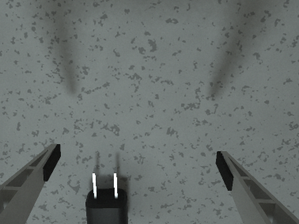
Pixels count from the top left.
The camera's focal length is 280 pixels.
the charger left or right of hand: left
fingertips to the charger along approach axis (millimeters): 17
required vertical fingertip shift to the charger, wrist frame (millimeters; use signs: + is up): -48
